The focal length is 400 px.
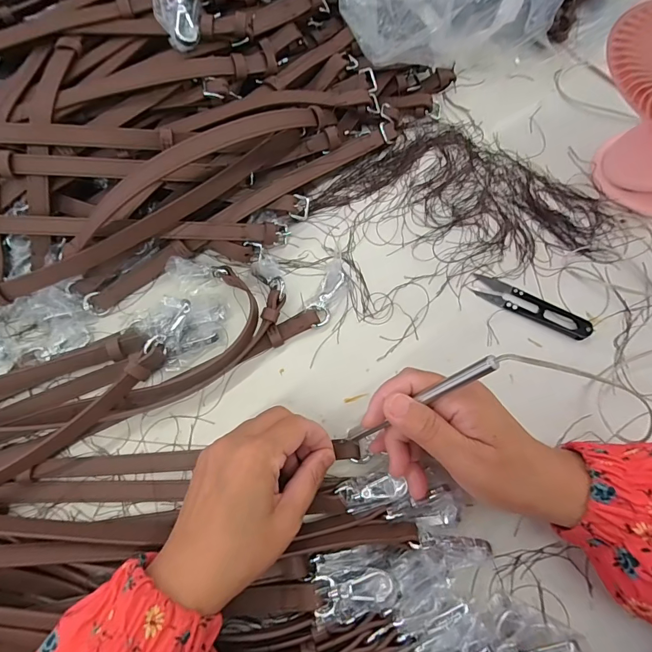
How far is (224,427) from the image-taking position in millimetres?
325

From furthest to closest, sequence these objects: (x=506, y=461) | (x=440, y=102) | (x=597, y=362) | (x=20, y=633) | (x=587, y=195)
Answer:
(x=440, y=102) > (x=587, y=195) > (x=597, y=362) > (x=20, y=633) > (x=506, y=461)

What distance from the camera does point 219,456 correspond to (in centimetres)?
24.7

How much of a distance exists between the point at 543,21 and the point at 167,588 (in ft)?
1.765

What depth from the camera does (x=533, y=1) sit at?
35.7cm

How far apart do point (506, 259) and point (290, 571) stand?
0.309 meters

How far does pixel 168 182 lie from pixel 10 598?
33.6 centimetres

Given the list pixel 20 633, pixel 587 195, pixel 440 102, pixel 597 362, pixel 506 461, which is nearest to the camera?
pixel 506 461

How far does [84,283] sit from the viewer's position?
13.83 inches

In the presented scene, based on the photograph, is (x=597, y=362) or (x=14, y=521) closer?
(x=14, y=521)

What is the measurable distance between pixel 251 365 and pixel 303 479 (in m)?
0.112

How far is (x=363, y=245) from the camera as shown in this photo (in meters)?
0.376

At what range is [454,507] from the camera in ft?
0.909

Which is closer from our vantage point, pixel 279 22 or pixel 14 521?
pixel 14 521

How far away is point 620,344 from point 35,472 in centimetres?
47.7

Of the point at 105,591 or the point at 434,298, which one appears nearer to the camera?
the point at 105,591

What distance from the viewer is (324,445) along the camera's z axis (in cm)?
28.8

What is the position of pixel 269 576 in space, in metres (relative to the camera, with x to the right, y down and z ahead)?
(-0.038, 0.169, 0.269)

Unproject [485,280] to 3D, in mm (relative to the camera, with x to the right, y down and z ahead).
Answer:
(142, -40, 355)

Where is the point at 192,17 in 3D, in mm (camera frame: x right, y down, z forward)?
(-112, -260, 335)

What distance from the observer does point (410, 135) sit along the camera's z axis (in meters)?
0.403

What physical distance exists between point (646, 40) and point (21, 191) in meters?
0.484

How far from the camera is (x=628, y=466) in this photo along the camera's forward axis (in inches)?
9.59
